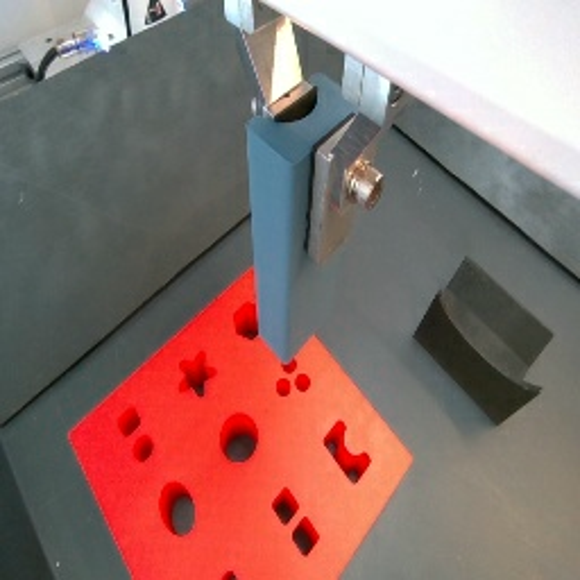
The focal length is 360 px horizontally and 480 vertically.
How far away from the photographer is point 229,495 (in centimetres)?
31.1

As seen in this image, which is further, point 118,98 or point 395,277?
point 395,277

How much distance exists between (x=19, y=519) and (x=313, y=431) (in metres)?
0.281

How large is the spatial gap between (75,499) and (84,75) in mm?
311

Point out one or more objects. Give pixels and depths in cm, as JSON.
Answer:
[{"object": "red board", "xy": [216, 465], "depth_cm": 32.1}]

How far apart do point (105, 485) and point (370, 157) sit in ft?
1.019

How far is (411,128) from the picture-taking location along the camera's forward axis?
0.599 meters

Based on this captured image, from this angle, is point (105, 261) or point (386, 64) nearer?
point (386, 64)

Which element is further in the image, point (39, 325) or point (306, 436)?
point (39, 325)

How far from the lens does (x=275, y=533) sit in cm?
30.1

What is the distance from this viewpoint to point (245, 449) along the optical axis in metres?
0.370

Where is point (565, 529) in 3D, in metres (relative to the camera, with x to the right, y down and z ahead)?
(0.287, 0.181, 0.359)

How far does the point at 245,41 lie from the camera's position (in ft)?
0.386

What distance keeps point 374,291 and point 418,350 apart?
7.8cm

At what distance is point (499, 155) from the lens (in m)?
0.527

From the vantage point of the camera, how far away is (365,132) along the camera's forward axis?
0.113m

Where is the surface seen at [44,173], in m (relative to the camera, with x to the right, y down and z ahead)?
(-0.232, -0.087, 0.341)

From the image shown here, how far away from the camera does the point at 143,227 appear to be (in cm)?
42.9
